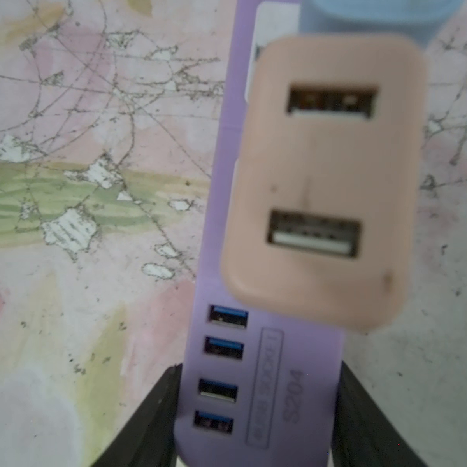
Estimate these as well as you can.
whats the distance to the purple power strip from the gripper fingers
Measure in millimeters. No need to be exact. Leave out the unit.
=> 19
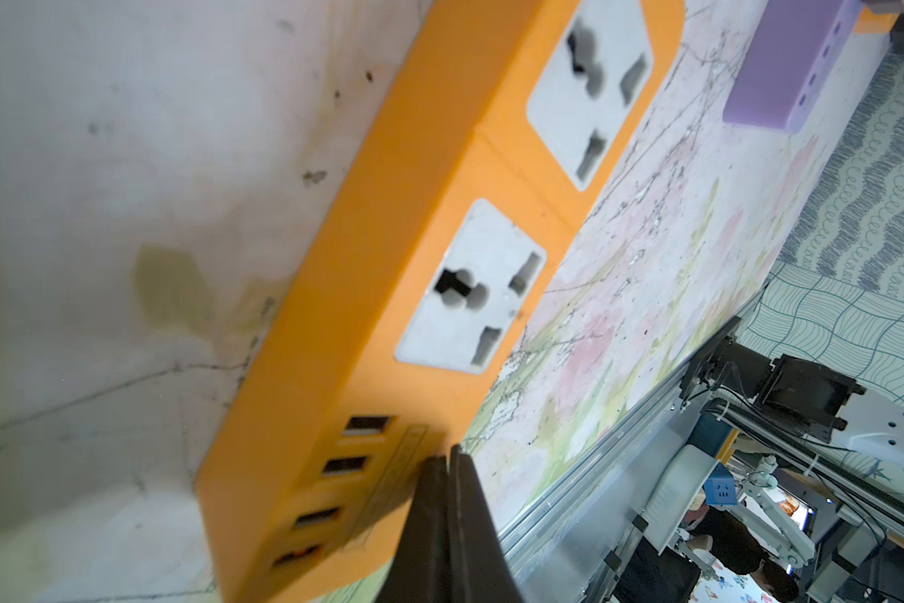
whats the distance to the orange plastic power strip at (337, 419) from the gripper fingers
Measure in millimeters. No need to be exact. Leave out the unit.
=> 43
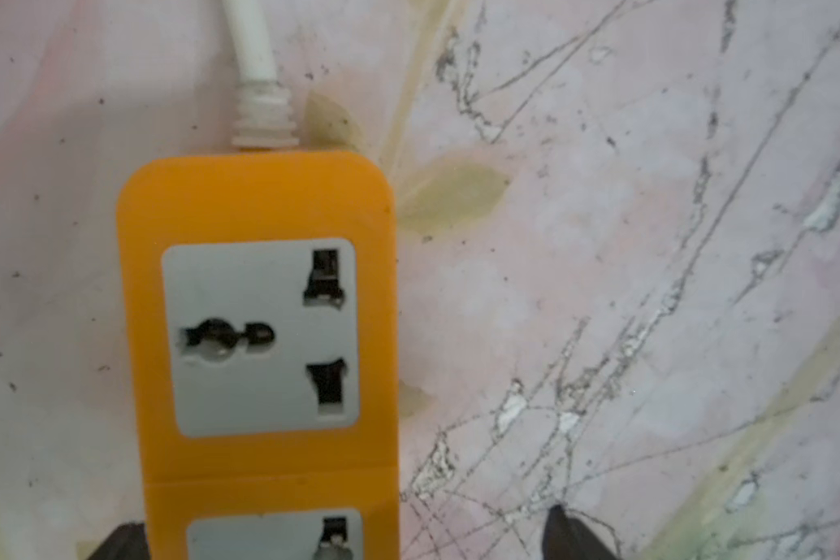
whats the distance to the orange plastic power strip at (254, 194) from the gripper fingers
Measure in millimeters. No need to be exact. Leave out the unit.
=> 61
